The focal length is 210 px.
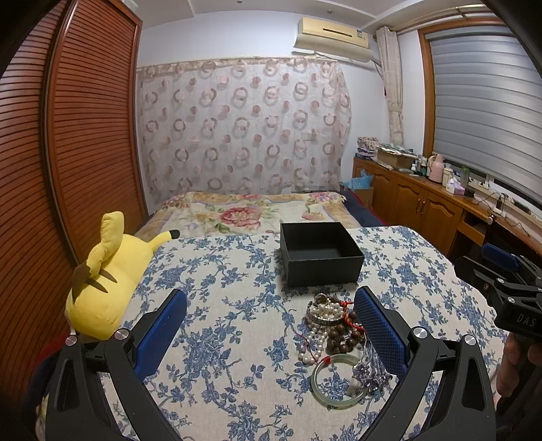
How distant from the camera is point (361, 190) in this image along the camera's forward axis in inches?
74.11

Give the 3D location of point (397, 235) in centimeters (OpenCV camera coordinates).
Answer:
(33.9, 1.4, 48.5)

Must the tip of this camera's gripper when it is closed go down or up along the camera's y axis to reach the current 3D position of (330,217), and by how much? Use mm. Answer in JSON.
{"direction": "up", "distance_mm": 118}

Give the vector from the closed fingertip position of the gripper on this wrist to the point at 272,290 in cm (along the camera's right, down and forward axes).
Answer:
(0.2, 6.2, 20.0)

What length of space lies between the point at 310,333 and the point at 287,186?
214.5cm

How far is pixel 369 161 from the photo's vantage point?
1.992 m

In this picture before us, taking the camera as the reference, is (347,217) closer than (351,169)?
Yes

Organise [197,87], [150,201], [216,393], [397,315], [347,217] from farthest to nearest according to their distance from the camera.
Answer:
[150,201] → [197,87] → [347,217] → [216,393] → [397,315]

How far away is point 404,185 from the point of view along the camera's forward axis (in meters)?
1.478

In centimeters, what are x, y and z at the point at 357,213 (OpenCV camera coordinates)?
(57.3, -11.2, 130.2)

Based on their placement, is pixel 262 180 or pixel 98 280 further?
pixel 262 180

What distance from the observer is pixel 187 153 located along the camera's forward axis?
6.416ft

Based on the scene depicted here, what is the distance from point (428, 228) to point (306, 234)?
4.547 feet

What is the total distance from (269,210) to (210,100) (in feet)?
4.575

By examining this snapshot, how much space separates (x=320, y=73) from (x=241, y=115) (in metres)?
1.007

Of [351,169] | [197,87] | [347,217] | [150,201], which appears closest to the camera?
[347,217]

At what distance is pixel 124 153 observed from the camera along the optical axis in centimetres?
93.0

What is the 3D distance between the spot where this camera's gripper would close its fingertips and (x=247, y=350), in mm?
158

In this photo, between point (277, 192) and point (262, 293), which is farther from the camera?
point (277, 192)

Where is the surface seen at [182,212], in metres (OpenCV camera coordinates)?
(-0.560, -0.117, 1.234)

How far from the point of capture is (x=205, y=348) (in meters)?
0.231

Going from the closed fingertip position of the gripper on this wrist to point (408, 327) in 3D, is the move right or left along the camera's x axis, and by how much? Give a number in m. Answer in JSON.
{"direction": "right", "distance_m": 0.060}

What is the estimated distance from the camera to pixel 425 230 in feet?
4.169

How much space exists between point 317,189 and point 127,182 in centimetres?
192.6

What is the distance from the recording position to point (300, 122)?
1.990m

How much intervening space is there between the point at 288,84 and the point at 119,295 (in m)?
2.242

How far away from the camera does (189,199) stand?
1382 mm
